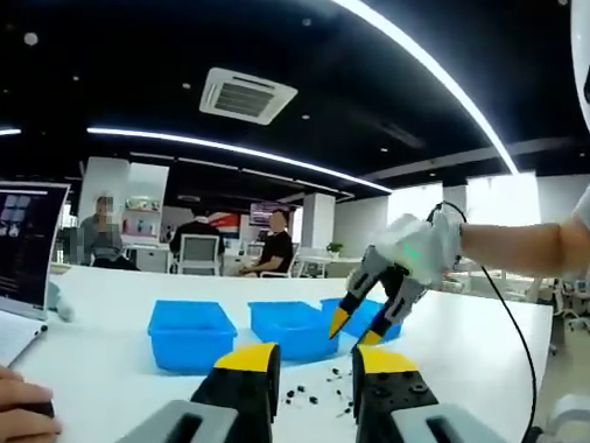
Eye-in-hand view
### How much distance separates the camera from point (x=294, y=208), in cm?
533.6 centimeters

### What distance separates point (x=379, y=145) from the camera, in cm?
365.5 centimeters

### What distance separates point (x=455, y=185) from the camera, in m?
4.058 meters

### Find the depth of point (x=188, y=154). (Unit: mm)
4386 millimeters

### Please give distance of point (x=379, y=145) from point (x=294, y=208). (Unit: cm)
235.6 centimeters

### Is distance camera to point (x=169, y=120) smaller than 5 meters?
yes

